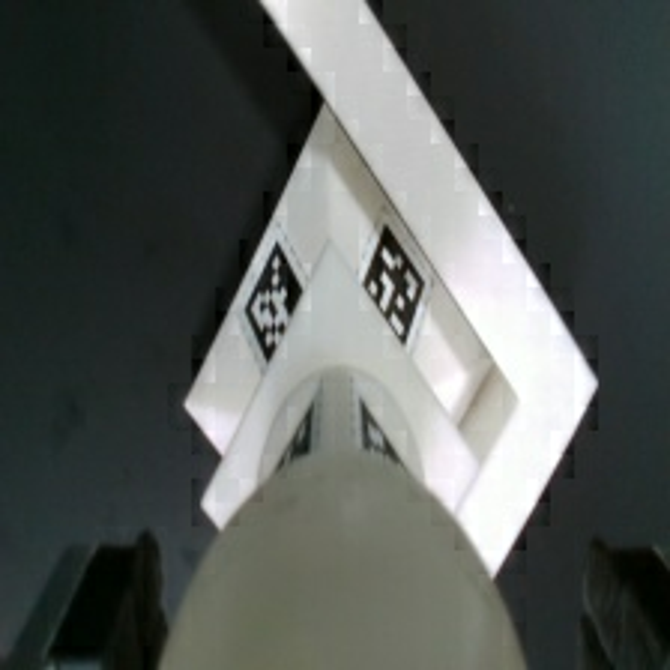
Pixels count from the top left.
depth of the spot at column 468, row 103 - 18 centimeters.
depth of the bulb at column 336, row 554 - 7 centimeters.
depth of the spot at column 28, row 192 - 18 centimeters.
